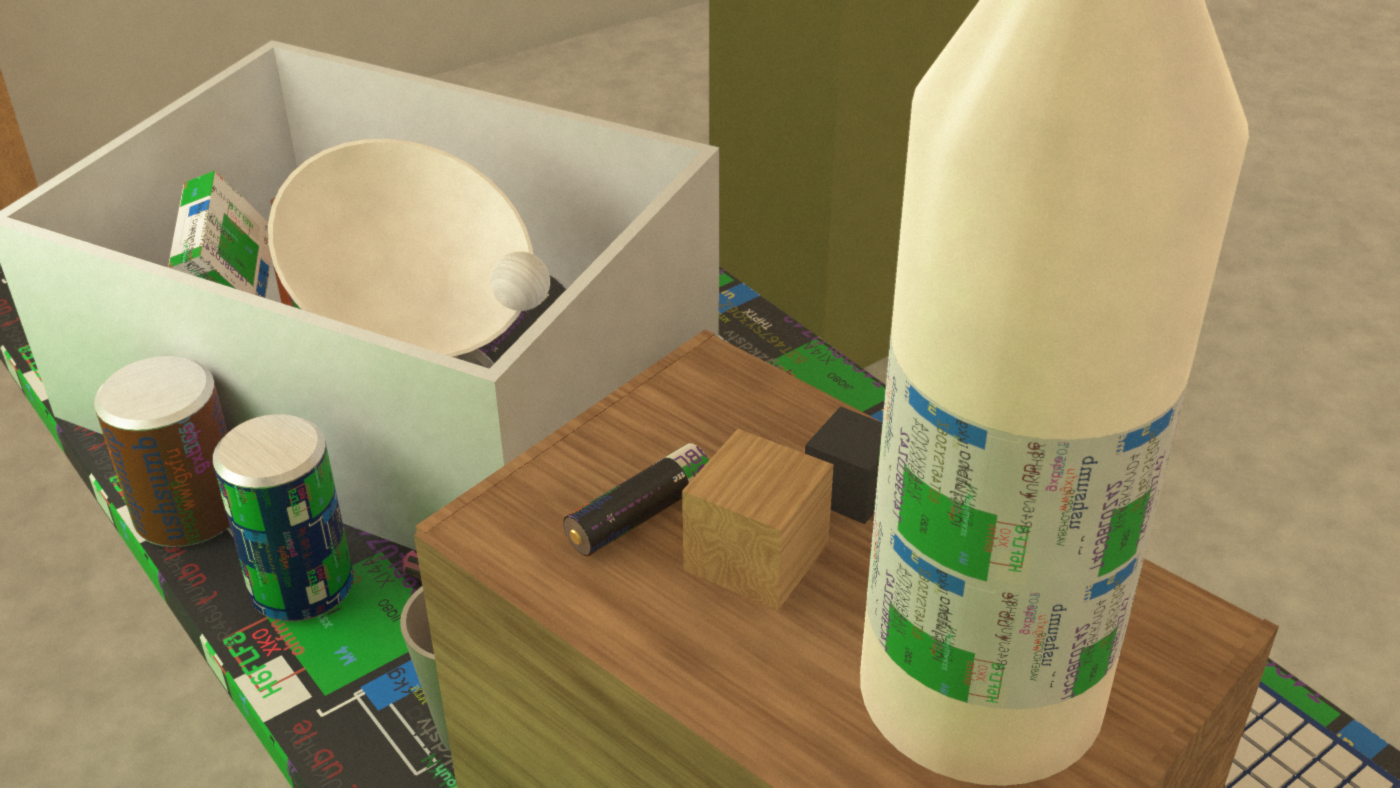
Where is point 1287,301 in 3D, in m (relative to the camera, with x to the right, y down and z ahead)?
(1.082, -0.170, 2.800)

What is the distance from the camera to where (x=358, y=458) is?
98.1 centimetres

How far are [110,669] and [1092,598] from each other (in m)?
1.936

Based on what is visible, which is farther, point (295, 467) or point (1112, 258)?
point (295, 467)

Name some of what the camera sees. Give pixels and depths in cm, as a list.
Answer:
- can (284, 516): 90.2 cm
- battery (633, 500): 60.6 cm

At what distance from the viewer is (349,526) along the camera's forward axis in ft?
3.377

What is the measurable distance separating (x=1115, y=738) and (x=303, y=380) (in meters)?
0.596

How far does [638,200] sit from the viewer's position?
113.6cm

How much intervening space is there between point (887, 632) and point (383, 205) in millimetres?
671

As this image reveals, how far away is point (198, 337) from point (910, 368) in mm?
667

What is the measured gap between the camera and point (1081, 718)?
0.508m

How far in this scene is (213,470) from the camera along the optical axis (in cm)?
99.1

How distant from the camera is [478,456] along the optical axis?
92.4 centimetres

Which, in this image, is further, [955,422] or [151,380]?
[151,380]

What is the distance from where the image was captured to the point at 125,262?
97.6 centimetres

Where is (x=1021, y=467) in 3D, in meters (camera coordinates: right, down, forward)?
(0.091, 0.021, 0.429)

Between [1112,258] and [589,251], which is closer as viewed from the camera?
[1112,258]

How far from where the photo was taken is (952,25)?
7.644ft
